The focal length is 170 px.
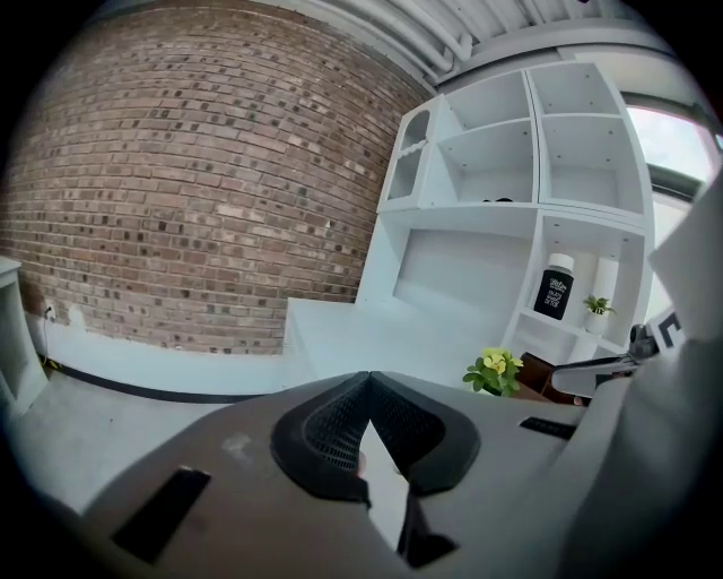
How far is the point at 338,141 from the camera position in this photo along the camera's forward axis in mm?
720

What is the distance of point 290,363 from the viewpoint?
587 millimetres

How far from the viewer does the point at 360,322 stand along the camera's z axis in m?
0.677

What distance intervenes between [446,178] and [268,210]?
2.645 ft

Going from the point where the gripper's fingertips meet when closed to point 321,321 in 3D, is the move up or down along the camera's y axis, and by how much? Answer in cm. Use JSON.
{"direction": "down", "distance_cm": 6.2}

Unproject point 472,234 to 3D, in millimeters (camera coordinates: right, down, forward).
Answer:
(485, -247, 677)

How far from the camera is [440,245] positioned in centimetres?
82.3

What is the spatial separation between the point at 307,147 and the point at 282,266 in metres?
0.599

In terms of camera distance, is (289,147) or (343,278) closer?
(289,147)

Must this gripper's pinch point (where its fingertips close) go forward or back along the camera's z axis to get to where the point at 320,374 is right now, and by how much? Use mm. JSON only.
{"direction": "forward", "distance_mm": 221}

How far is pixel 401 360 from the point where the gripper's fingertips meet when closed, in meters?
0.397

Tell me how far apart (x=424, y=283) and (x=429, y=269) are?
0.079 metres

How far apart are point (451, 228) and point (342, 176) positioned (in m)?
0.606

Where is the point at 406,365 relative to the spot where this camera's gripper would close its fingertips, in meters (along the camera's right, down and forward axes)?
(0.104, 0.155, 0.326)

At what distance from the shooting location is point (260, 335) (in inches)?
32.24

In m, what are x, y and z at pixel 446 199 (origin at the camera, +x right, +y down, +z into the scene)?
(0.359, -0.395, 0.660)

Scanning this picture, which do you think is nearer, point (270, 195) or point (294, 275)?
point (270, 195)

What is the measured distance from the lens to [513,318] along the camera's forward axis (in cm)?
32.2

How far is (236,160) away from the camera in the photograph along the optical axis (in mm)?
529

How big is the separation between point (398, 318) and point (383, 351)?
0.370 m

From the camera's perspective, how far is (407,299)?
98.1 cm

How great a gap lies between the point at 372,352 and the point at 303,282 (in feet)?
1.859

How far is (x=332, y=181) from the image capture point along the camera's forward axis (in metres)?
0.781

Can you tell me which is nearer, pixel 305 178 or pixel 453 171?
pixel 453 171

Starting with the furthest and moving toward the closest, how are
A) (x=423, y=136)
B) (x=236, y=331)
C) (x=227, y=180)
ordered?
1. (x=236, y=331)
2. (x=423, y=136)
3. (x=227, y=180)

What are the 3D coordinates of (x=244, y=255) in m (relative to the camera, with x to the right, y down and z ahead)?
(-0.550, -0.158, 0.679)

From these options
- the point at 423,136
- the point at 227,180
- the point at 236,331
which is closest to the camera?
the point at 227,180
